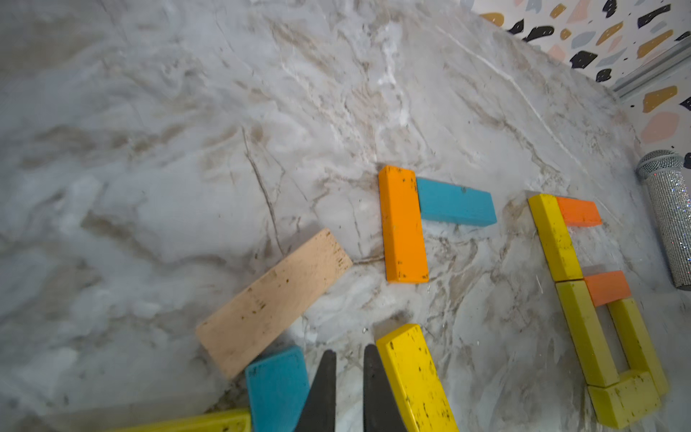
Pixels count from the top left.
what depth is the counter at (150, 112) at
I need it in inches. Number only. 6.0
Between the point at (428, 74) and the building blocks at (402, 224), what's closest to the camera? building blocks at (402, 224)
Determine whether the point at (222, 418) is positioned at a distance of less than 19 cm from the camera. Yes
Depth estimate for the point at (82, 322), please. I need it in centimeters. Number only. 11.4
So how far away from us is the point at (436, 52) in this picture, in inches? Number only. 12.1
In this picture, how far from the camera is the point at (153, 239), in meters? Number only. 0.134
